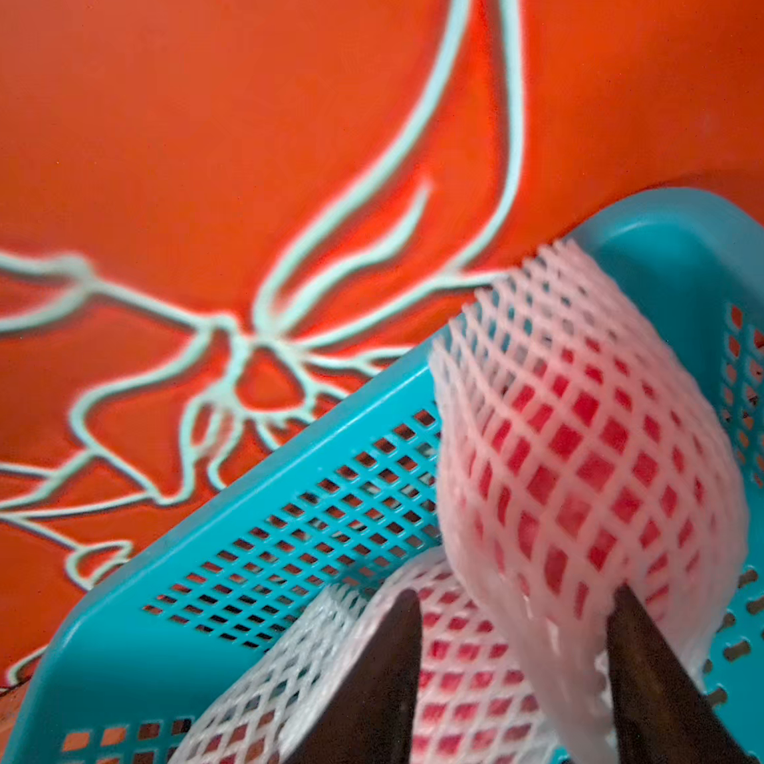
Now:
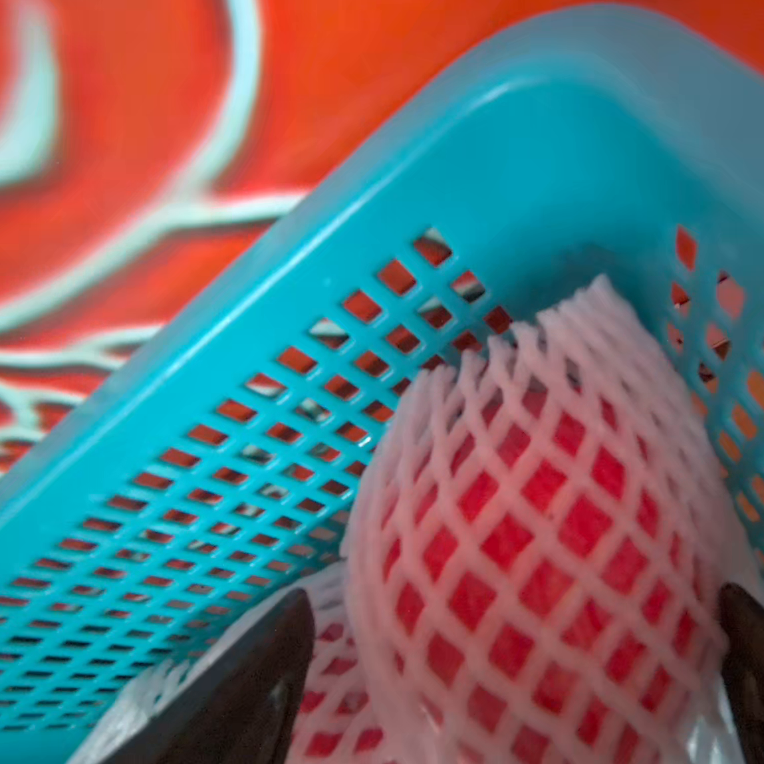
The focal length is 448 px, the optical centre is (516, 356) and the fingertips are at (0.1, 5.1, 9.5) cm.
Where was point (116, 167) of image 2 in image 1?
[424, 256]
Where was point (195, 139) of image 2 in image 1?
[466, 243]
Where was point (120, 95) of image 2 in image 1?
[439, 221]
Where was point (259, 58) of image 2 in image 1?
[510, 205]
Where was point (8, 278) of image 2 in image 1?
[347, 314]
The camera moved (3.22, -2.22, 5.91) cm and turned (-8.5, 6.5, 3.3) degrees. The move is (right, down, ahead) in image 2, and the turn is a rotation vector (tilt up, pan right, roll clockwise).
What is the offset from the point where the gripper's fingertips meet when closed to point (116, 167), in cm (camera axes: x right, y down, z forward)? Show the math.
Match in image 1: (424, 256)
Lens distortion: small
Without the rotation = (424, 256) rotated by (8.5, -6.5, -3.3) degrees = (356, 186)
Shift in x = 356 − 116 = 240 px
Pixels from centre = 356 − 516 = -160 px
Depth = (focal length × move right − pixels from centre × move ahead) / shift = (448 × 3.22 − (-160) × 5.91) / 240 = (1442.56 − (-945.6)) / 240 = 2388.16 / 240 = 10.0 cm
Right of the camera ≈ -8.9 cm
Down from the camera ≈ -3.9 cm
Offset = (right, down, depth) − fingertips = (-8.9, -3.9, 10.0) − (0.1, 5.1, 9.5) = (-9.0, -9.0, 0.5) cm
Would closing now pinch that exact spot? no
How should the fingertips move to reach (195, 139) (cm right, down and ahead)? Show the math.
Match in image 1: (466, 243)
Lens distortion: small
Without the rotation = (466, 243) rotated by (8.5, -6.5, -3.3) degrees = (401, 171)
Shift in x = 401 − 195 = 206 px
Pixels from centre = 401 − 516 = -115 px
Depth = (focal length × move right − pixels from centre × move ahead) / shift = (448 × 3.22 − (-115) × 5.91) / 206 = (1442.56 − (-679.65)) / 206 = 2122.21 / 206 = 10.3 cm
Right of the camera ≈ -7.4 cm
Down from the camera ≈ -4.6 cm
Offset = (right, down, depth) − fingertips = (-7.4, -4.6, 10.3) − (0.1, 5.1, 9.5) = (-7.5, -9.7, 0.8) cm
Would closing now pinch that exact spot? no
